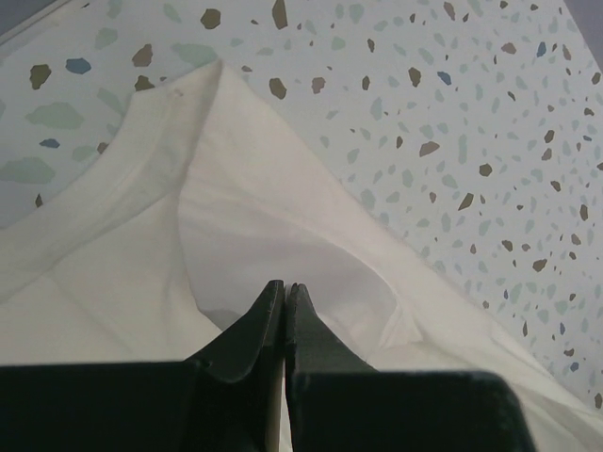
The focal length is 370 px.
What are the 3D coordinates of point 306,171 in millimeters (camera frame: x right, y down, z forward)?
(-1, -51, 327)

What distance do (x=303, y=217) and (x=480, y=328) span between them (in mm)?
232

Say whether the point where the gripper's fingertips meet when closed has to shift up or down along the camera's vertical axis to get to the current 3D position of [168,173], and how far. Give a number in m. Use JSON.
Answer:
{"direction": "up", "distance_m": 0.068}

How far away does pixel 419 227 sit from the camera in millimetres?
374

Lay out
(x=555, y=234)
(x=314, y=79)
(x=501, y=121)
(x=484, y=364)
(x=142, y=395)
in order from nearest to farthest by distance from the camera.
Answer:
(x=142, y=395), (x=314, y=79), (x=484, y=364), (x=501, y=121), (x=555, y=234)

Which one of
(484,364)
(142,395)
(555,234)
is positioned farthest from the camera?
(555,234)

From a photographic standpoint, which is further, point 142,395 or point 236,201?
point 236,201

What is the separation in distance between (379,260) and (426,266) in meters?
0.061

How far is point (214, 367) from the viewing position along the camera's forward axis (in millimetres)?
69

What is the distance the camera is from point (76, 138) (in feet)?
0.873

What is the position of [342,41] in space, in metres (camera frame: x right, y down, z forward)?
(0.032, -0.175, 0.340)

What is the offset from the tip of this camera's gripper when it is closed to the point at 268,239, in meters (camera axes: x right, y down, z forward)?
(-0.024, -0.015, 0.162)

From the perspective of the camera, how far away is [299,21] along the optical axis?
32.5 centimetres

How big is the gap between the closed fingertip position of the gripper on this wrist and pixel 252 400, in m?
0.094

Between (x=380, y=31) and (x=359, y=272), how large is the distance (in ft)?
0.768

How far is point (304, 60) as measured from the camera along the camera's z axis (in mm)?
327

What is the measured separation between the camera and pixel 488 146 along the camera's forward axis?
0.407m

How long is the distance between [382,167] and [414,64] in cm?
11.2

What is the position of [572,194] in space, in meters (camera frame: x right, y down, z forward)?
(0.334, -0.044, 0.457)

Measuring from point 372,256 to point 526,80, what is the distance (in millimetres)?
292

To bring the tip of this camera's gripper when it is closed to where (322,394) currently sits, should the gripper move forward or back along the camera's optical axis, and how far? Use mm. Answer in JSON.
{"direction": "back", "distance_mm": 117}

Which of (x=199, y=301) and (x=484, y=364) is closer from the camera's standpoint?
(x=199, y=301)

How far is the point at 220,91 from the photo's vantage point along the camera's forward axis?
300 mm

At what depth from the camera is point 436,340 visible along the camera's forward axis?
1.204 feet

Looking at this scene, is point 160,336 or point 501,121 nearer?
point 160,336

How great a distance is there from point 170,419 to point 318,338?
0.059 metres

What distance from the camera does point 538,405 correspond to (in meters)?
0.417
